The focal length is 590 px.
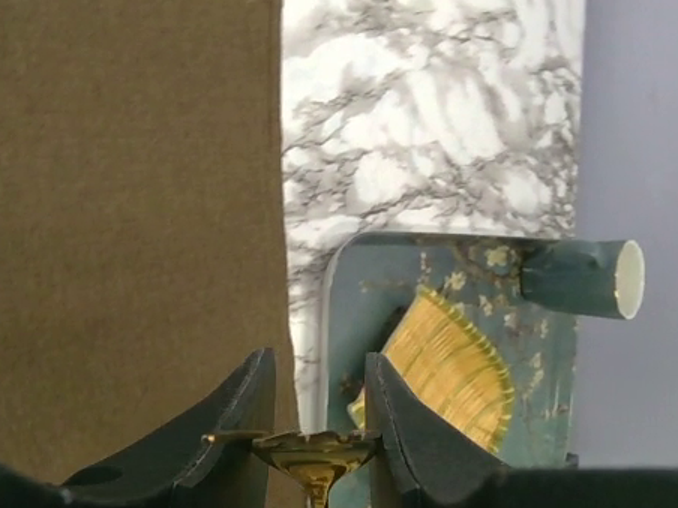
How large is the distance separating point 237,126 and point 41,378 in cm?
19.5

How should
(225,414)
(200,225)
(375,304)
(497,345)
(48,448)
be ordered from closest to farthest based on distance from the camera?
1. (225,414)
2. (48,448)
3. (200,225)
4. (375,304)
5. (497,345)

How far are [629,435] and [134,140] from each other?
707 mm

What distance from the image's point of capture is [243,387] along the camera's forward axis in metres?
0.12

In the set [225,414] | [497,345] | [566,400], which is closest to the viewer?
[225,414]

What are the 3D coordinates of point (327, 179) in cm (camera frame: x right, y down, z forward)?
(-0.8, -5.7, 45.7)

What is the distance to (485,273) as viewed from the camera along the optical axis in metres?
0.61

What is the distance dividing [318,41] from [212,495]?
41.4 centimetres

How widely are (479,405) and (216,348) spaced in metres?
0.31

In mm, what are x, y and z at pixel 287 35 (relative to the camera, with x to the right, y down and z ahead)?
(-36, -153, 423)

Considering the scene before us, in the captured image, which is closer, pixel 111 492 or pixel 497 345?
pixel 111 492

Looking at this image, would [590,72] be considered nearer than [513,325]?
No

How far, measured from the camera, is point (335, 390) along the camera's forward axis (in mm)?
464

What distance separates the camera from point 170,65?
35.9cm

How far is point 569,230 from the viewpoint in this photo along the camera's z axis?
0.76m

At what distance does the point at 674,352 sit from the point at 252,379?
0.74 m

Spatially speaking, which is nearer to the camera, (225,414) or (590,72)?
(225,414)

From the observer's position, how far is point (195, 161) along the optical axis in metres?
0.37

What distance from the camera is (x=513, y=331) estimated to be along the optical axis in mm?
657

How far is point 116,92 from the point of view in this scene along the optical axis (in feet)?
1.10

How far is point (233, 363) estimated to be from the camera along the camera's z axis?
1.312 ft

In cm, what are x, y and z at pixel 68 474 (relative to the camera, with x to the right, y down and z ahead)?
(-15.3, 12.4, 32.3)

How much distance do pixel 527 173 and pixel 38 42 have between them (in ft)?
1.70
